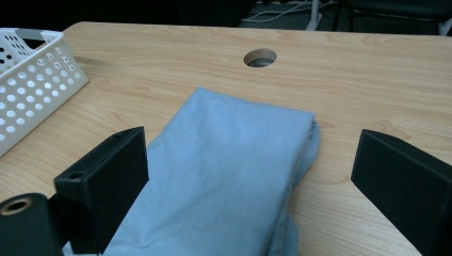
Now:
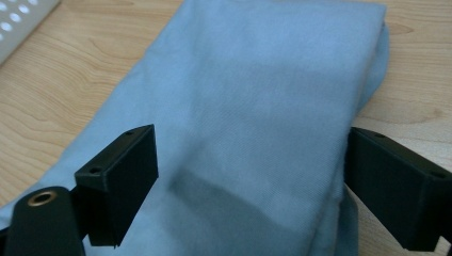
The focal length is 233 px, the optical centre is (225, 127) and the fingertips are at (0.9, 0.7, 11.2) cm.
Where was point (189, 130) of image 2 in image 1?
[197, 185]
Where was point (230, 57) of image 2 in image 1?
[224, 140]
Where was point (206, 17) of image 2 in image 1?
[207, 111]
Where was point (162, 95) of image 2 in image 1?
[178, 162]
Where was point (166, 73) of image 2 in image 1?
[181, 146]
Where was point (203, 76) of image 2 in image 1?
[206, 151]
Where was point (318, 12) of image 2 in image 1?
[275, 116]
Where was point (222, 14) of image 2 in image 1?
[218, 110]
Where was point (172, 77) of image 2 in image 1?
[185, 150]
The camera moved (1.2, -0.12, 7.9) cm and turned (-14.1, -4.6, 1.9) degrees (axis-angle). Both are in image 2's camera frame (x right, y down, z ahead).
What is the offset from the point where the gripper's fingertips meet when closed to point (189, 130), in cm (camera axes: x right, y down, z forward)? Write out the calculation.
Same point in image 1: (197, 185)
Lens distortion: small
With the camera's turn undone = (197, 185) rotated by (14.1, 4.6, -1.9) degrees = (217, 127)
Shift in x = 217 - 189 = 28 px
Pixels from centre = 217 - 225 = -8 px
Depth = (focal length × move right - pixels from centre × move ahead) / shift = (233 × 1.2 - (-8) × 7.9) / 28 = (279.6 - (-63.2)) / 28 = 342.8 / 28 = 12.2 cm
Right of the camera = (x - centre x) × depth / focal length = (189 - 225) × 12.2 / 233 = -1.9 cm
Down from the camera = (y - centre y) × depth / focal length = (130 - 127) × 12.2 / 233 = 0.2 cm
Offset = (right, down, depth) - fingertips = (-1.9, 0.2, 12.2) - (0.9, 0.7, 11.2) = (-2.8, -0.5, 1.0) cm
If I closed now, would that point be between the fingertips? maybe
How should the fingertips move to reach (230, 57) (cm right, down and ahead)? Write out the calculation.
Same point in image 1: (224, 140)
Lens distortion: small
With the camera's turn undone = (224, 140) rotated by (14.1, 4.6, -1.9) degrees = (242, 82)
Shift in y = 82 - 57 = 25 px
Pixels from centre = 82 - 127 = -45 px
Depth = (focal length × move down - pixels from centre × move ahead) / shift = (233 × (-0.12) - (-45) × 7.9) / 25 = (-27.96 - (-355.5)) / 25 = 327.54 / 25 = 13.1 cm
Right of the camera = (x - centre x) × depth / focal length = (230 - 225) × 13.1 / 233 = 0.3 cm
Down from the camera = (y - centre y) × depth / focal length = (57 - 127) × 13.1 / 233 = -3.9 cm
Offset = (right, down, depth) - fingertips = (0.3, -3.9, 13.1) - (0.9, 0.7, 11.2) = (-0.6, -4.6, 1.9) cm
If I closed now, would that point be between the fingertips? no
